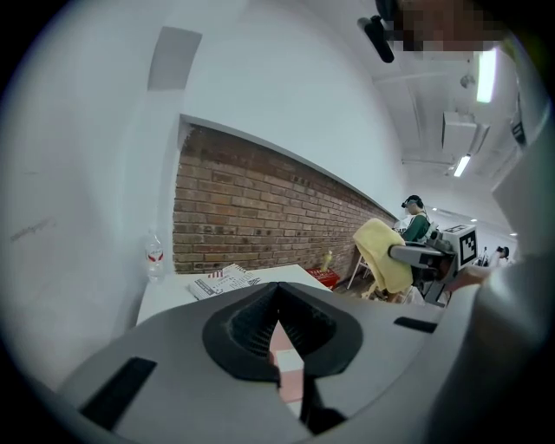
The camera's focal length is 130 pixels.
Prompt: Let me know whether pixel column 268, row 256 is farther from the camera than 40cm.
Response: yes

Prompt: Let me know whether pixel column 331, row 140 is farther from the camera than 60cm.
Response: yes

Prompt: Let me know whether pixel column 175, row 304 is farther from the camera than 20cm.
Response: yes

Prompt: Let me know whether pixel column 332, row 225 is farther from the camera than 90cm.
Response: yes

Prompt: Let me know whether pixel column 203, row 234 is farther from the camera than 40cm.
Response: yes

